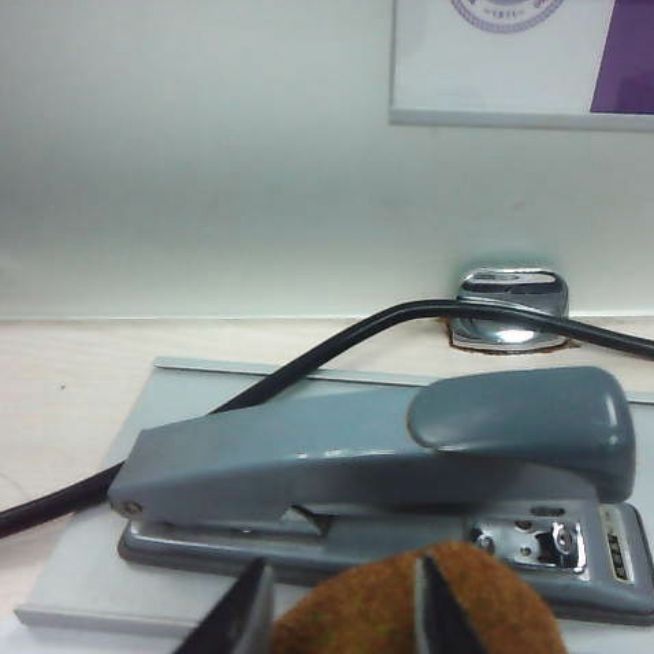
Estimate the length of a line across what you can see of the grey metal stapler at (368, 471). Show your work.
Actual span ≈ 11.6 cm
Edges: (133, 449), (627, 497)
Span in pixels = √((627 − 133)² + (497 − 449)²) = 496 px
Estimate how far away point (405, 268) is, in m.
0.230
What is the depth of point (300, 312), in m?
0.243
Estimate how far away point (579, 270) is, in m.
0.234
